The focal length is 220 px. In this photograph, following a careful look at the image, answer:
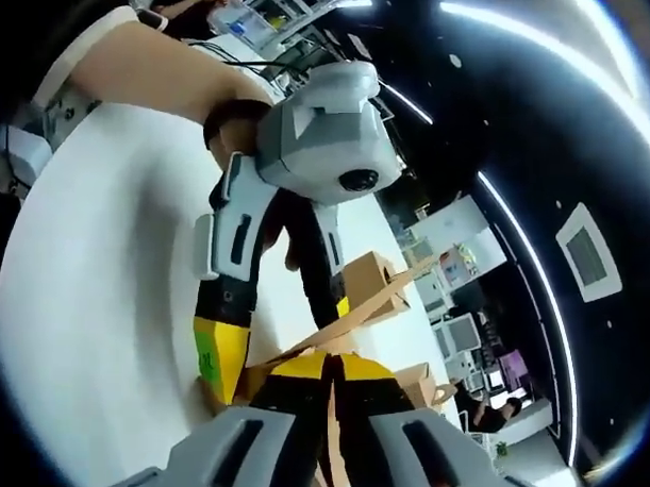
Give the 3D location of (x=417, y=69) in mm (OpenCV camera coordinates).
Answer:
(1663, -3228, 2943)

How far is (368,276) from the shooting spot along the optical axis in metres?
0.324

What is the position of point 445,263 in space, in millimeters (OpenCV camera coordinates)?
(2090, 337, 3506)

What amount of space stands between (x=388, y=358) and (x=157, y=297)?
405mm

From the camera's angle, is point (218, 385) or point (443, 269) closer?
point (218, 385)

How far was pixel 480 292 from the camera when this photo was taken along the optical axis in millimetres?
3938

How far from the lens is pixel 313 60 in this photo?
4216mm

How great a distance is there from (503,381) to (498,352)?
2182mm

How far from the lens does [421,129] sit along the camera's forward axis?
4.432 meters

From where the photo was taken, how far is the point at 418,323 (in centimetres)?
72.0

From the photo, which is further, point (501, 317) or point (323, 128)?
point (501, 317)

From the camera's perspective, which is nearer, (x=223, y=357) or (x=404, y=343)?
(x=223, y=357)

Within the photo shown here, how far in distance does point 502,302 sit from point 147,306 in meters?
5.430

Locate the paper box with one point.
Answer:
(349, 321)

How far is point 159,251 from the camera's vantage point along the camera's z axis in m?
0.148

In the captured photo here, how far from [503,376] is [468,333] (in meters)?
1.061

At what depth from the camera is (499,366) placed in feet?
6.476

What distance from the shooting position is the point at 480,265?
320.7 cm
